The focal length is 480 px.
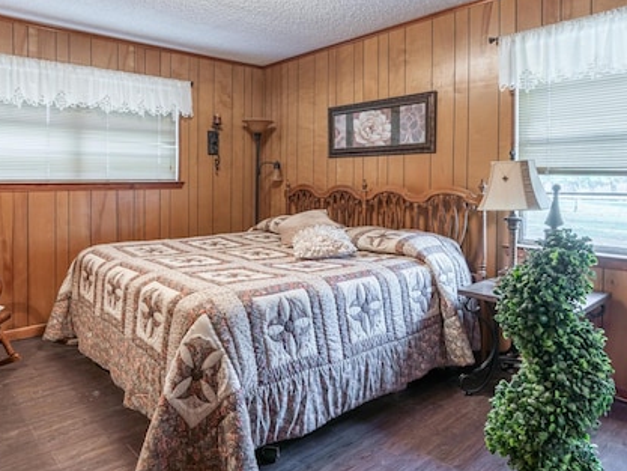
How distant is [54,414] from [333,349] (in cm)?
149

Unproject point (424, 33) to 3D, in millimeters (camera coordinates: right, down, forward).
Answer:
(830, -1528, 3670)

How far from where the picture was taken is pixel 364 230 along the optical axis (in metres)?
3.51

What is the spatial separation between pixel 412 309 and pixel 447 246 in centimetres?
67

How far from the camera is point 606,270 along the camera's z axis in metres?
2.91

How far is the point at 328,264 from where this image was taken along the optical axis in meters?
2.79

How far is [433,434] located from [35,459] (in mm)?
1845

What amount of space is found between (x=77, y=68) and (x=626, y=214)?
3951 mm

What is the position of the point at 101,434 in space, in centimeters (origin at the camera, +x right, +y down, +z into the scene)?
(-103, 96, 224)

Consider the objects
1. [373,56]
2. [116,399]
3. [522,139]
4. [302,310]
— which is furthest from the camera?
[373,56]

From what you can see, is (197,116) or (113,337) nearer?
(113,337)

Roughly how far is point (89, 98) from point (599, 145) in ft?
11.9

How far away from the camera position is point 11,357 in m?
3.04

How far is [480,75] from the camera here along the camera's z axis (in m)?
3.39

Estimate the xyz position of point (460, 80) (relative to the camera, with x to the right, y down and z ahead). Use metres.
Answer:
(1.04, -1.11, 3.49)

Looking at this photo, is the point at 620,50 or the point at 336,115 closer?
the point at 620,50

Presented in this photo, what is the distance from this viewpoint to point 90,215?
12.7 ft

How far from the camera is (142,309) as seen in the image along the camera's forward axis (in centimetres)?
229

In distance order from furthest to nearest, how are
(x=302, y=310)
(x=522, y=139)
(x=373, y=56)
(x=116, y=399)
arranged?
(x=373, y=56) > (x=522, y=139) > (x=116, y=399) > (x=302, y=310)

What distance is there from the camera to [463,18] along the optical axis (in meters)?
3.44

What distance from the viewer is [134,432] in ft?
7.43

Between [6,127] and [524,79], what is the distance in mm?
3683
